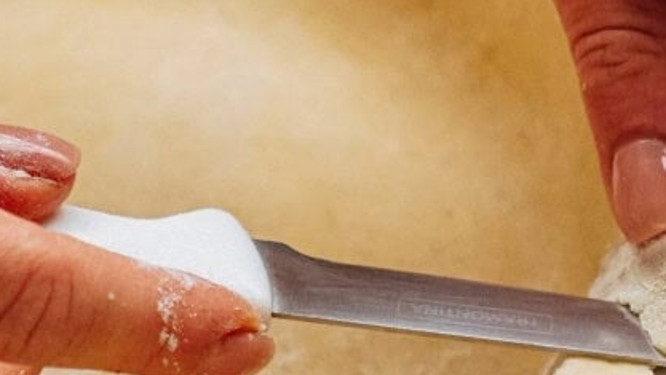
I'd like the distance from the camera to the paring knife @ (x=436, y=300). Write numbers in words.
Eighteen inches
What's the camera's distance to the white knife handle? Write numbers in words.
Seventeen inches
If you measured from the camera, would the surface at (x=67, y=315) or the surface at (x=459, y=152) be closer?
The surface at (x=67, y=315)
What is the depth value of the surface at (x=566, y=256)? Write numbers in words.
Twenty inches
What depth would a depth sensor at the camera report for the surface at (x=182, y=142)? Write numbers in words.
Twenty-two inches
